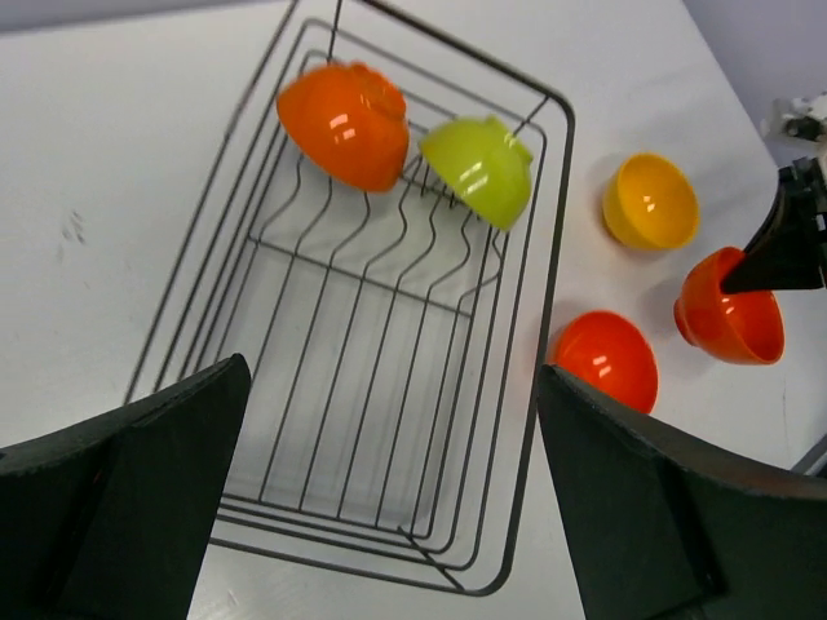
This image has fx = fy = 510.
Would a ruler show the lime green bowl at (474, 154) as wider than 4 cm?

Yes.

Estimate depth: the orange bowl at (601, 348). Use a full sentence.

Relative to the camera, the orange bowl at (601, 348) sits at a depth of 50.0 cm.

